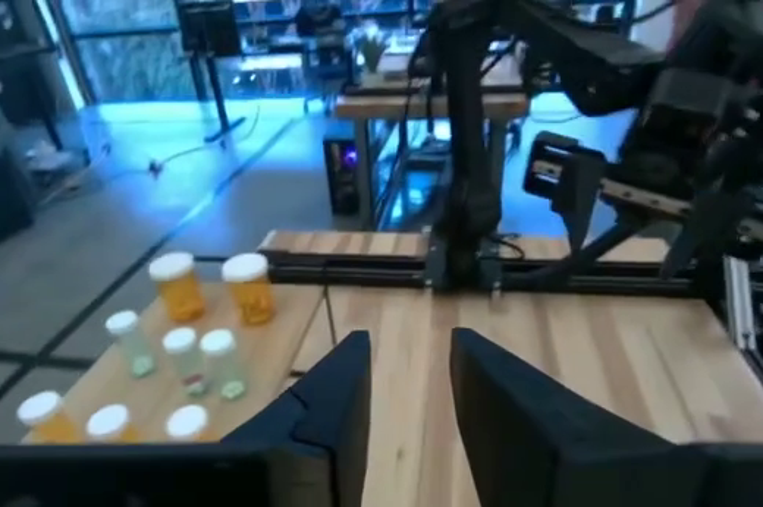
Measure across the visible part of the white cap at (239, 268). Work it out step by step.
Real size ~ 4.7 cm
Endpoints: (222, 268), (267, 268)
Apparent size = 267 - 222 = 45 px
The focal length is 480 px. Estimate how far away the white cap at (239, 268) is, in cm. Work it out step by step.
Distance = focal length * real size / apparent size = 480 * 4.7 / 45 = 50.1 cm
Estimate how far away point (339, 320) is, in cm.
74.4
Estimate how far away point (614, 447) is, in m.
0.06
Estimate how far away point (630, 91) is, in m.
0.41
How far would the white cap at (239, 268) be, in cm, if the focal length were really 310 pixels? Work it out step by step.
Distance = focal length * real size / apparent size = 310 * 4.7 / 45 = 32.4 cm
